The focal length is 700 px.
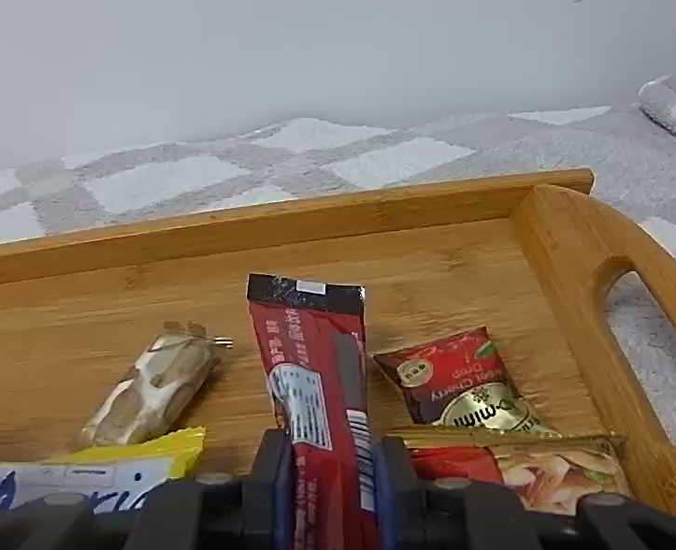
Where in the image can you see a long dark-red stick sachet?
(316, 396)

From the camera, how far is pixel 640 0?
0.48 meters

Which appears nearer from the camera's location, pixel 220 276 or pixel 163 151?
pixel 220 276

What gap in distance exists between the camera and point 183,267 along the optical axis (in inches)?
12.15

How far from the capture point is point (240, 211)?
0.31 meters

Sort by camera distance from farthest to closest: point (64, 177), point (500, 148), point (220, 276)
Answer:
point (64, 177), point (500, 148), point (220, 276)

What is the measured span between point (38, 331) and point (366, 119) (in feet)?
1.12

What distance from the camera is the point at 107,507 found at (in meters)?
0.17

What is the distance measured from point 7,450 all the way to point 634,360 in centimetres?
22.0

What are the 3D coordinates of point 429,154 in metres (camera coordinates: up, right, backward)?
(0.076, 0.058, -0.434)

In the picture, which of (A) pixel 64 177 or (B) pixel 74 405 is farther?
(A) pixel 64 177

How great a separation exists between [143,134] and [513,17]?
31.4 centimetres

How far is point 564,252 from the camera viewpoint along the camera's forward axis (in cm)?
26.1

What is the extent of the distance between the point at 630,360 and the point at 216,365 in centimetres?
14.4

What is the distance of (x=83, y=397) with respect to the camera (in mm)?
241

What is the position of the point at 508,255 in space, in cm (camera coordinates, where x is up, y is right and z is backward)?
(0.8, 7.1, -28.5)

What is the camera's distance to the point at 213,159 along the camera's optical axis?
1.572ft

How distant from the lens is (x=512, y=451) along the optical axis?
0.503ft
